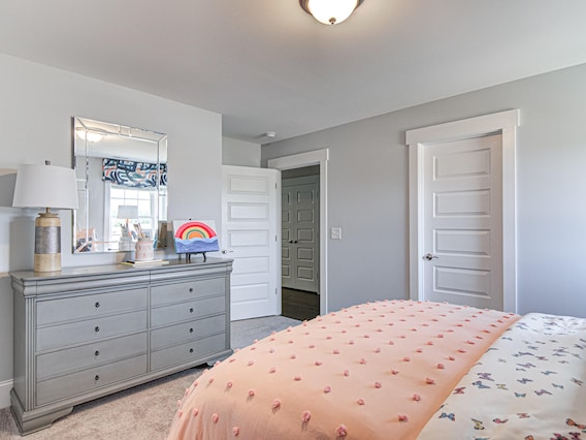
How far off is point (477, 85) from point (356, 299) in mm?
2356

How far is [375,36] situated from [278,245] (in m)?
3.03

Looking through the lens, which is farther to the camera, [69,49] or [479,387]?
[69,49]

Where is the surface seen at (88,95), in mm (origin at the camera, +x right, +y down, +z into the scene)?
(-1612, -977, 2536)

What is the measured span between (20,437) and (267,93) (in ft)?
9.63

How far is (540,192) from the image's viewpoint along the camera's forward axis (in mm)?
2634

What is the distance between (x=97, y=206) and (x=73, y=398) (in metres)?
1.36

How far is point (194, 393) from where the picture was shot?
1.14m

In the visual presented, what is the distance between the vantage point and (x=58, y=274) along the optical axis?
6.70 feet

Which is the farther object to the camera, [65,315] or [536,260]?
[536,260]

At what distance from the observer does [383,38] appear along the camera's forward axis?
2066mm

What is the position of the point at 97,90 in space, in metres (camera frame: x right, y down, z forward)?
(-1.57, -1.04, 2.59)

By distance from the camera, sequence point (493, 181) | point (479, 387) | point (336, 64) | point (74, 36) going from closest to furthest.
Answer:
point (479, 387)
point (74, 36)
point (336, 64)
point (493, 181)

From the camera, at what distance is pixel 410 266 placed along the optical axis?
3.31m

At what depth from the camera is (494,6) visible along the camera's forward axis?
178 cm

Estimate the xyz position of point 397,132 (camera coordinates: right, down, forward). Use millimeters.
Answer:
(1070, -895, 3425)

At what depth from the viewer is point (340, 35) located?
2023mm

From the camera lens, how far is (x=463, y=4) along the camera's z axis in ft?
5.76

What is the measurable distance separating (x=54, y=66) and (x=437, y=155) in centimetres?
329

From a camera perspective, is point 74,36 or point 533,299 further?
point 533,299

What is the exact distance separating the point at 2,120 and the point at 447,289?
149 inches

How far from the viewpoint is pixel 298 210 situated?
6.30 meters

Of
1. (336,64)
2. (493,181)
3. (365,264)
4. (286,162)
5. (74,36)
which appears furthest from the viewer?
(286,162)
